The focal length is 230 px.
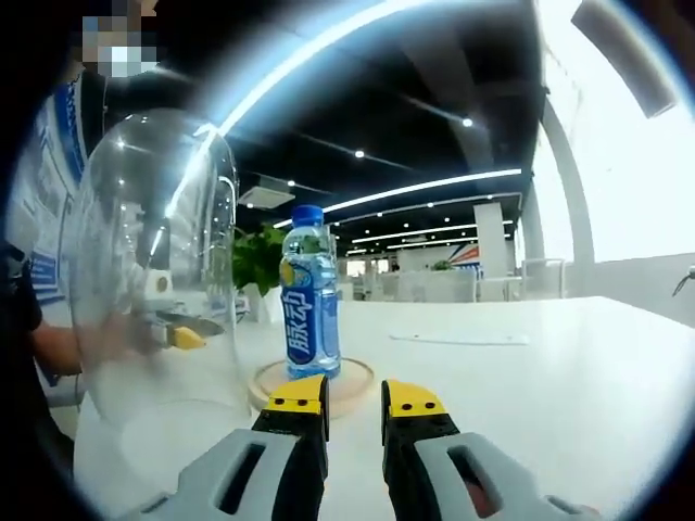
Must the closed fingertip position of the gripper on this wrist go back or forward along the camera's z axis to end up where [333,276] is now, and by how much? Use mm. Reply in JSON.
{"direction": "forward", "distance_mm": 137}

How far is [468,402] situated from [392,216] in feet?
16.76

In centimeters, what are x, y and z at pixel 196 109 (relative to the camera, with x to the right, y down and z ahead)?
(-187.9, -184.8, 170.2)

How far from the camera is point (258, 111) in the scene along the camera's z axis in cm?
211.5

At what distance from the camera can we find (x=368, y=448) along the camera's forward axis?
0.452 ft

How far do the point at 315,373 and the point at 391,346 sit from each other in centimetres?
21.8

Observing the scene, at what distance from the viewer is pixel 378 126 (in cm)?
260.6

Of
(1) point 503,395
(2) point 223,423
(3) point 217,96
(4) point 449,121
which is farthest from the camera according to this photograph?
(4) point 449,121

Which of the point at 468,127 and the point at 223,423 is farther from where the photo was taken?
the point at 468,127

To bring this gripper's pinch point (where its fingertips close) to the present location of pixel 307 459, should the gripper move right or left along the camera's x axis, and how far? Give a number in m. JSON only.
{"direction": "left", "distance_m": 0.026}

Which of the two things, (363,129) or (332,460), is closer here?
(332,460)

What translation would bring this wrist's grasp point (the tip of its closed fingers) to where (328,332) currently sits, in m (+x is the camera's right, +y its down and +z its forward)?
(-0.043, 0.019, 0.123)

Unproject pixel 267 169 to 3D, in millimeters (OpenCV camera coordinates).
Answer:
(-1483, -1618, 3388)

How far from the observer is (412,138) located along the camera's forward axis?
110.62 inches

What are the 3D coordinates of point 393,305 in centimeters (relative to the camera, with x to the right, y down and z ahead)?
(16.9, 17.7, 104.1)

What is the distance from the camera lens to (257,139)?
8.644 ft

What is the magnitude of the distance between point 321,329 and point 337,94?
269.5cm

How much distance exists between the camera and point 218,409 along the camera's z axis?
174mm

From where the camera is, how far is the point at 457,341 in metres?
0.41

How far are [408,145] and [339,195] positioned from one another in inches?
72.44

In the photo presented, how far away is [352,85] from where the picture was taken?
1906 millimetres

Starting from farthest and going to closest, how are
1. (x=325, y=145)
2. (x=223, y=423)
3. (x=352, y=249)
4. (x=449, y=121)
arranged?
(x=352, y=249), (x=325, y=145), (x=449, y=121), (x=223, y=423)

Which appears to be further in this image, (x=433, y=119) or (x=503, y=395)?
(x=433, y=119)

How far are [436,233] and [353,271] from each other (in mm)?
2041

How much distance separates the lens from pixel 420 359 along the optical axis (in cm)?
33.9

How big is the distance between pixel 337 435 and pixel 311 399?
0.399ft

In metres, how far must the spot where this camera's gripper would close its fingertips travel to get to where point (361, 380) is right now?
0.14
